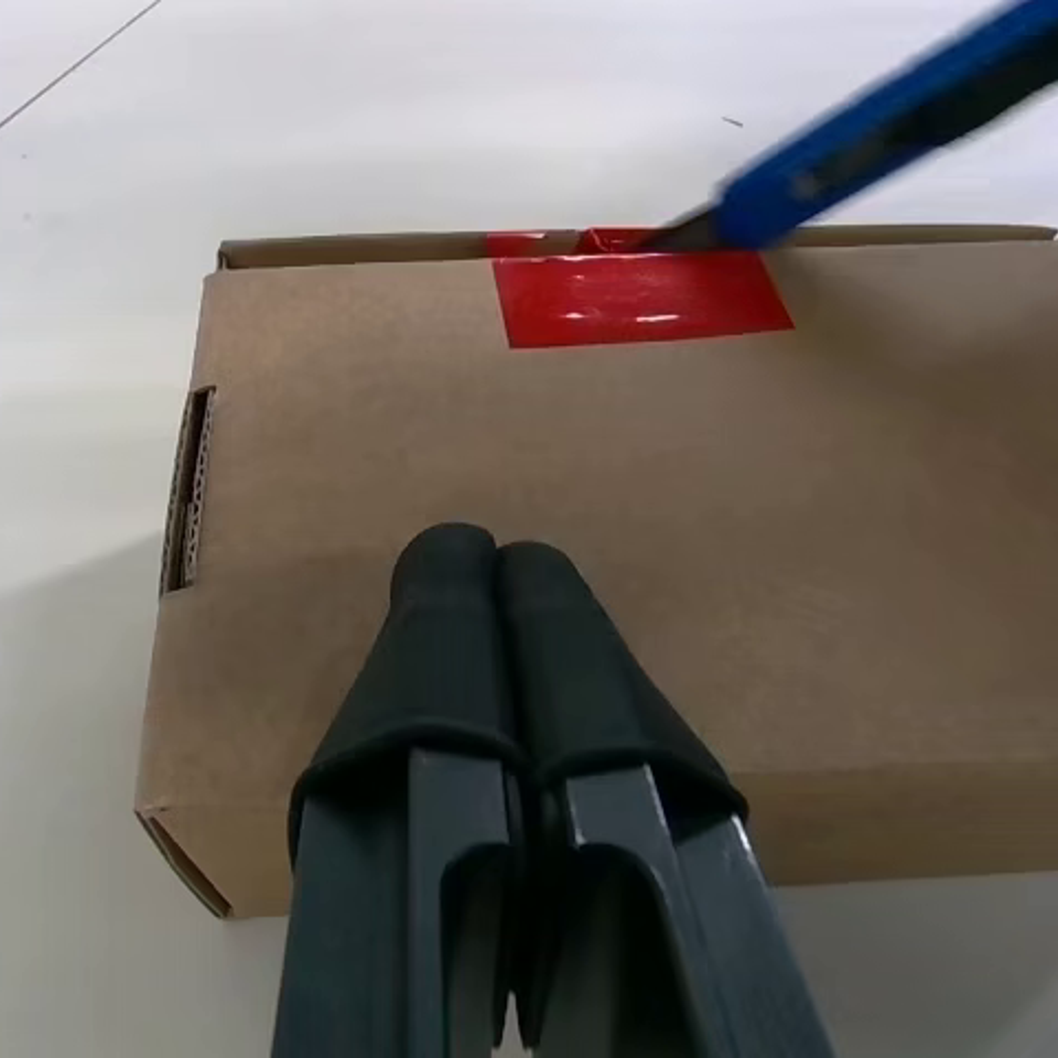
Scanning the photo from top to bottom, which of the short red tape strip or the blue cutter would you reach last?
the short red tape strip
Suppose the image were accidentally flipped horizontally. Would the short red tape strip then show up to the right or left of the blue cutter?
right
Rotating the picture 90 degrees counterclockwise, which would sit farther left, the short red tape strip or the blue cutter?
the blue cutter
If I exchange the positions of the short red tape strip and the blue cutter, which way does the blue cutter travel in this photo, left or right?
left
Would a gripper entering from the right border of the photo reach the box at pixel (x=829, y=463) sooner than one entering from the left border?
yes
